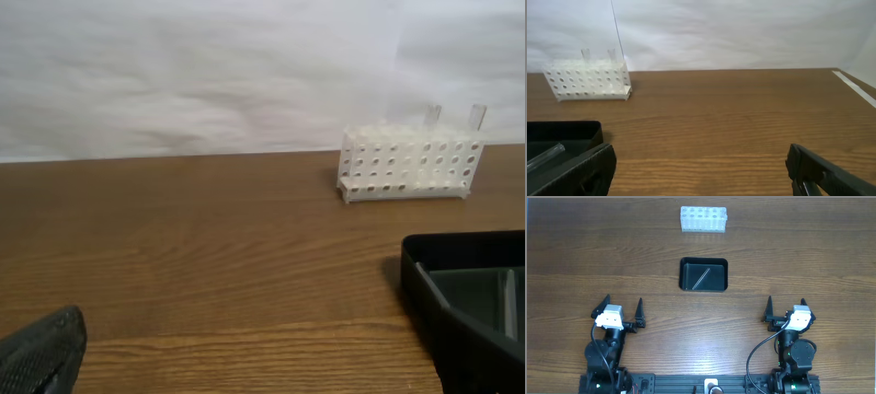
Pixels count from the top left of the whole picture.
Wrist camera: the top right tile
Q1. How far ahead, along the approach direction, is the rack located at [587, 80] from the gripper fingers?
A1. roughly 32.6 cm

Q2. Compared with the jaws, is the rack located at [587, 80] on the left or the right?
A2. left

